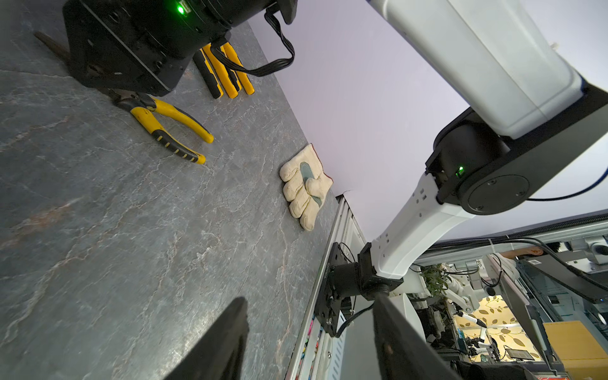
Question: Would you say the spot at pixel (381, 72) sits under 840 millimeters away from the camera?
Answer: Yes

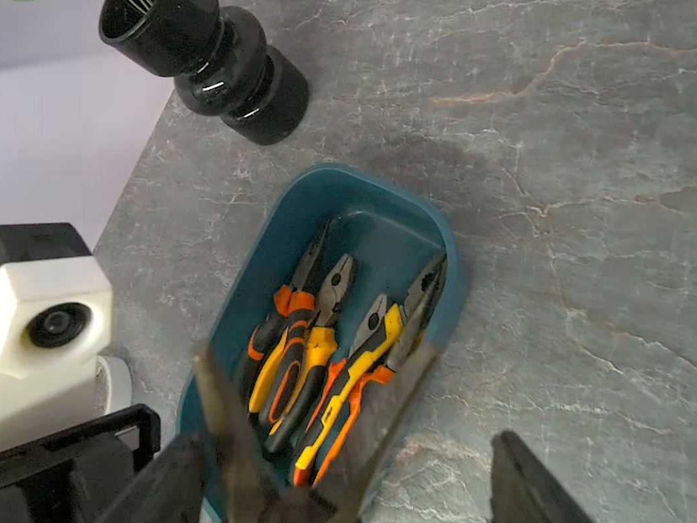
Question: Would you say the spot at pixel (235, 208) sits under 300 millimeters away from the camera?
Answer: No

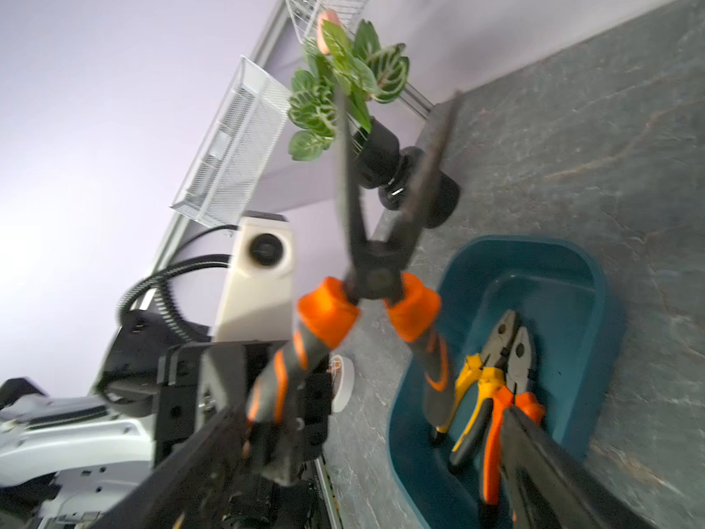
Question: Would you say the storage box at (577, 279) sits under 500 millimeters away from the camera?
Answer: Yes

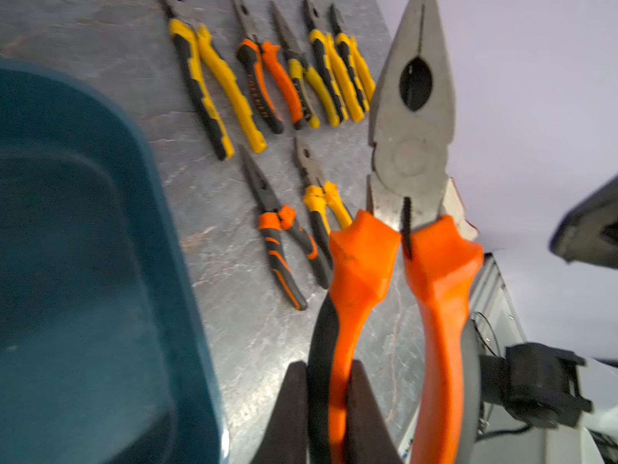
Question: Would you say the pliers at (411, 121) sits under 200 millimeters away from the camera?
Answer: Yes

